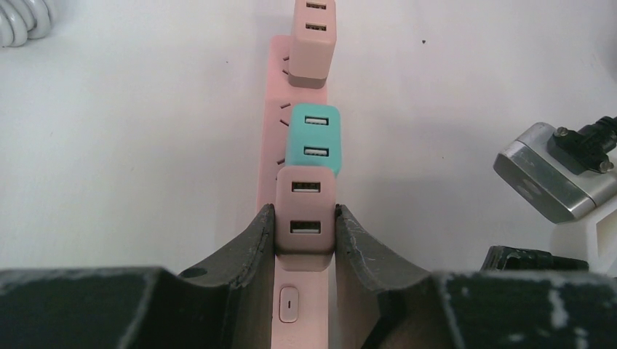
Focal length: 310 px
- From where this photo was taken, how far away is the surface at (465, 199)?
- 24.1 cm
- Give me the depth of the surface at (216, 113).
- 23.7 cm
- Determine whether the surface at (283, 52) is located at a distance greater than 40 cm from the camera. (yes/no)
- no
